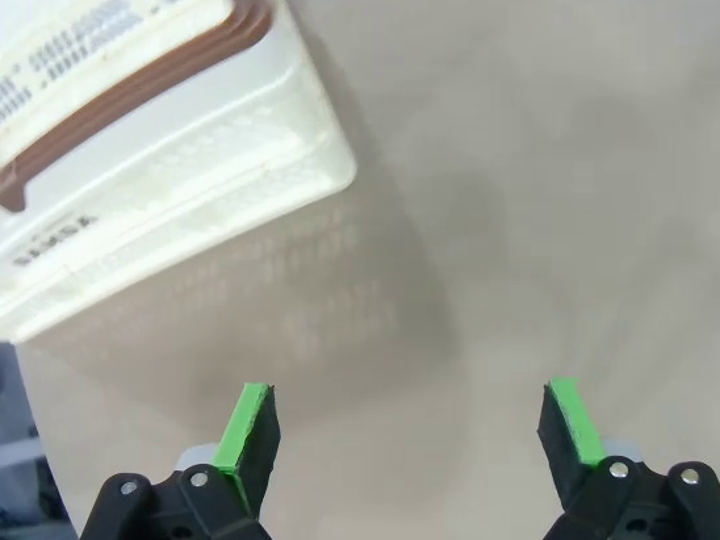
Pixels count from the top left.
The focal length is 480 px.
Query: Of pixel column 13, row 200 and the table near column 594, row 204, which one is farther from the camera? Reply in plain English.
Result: The more distant is the table near column 594, row 204.
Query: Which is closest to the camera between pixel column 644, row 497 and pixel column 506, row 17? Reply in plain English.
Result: Pixel column 644, row 497, it seems.
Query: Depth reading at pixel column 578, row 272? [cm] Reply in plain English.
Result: Depth: 31.9 cm.
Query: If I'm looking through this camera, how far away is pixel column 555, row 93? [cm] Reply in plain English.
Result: Around 33.8 cm.
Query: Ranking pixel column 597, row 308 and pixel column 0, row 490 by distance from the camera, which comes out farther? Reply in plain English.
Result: My answer is pixel column 0, row 490.
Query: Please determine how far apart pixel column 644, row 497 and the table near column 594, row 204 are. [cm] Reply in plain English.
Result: Roughly 28.4 cm.
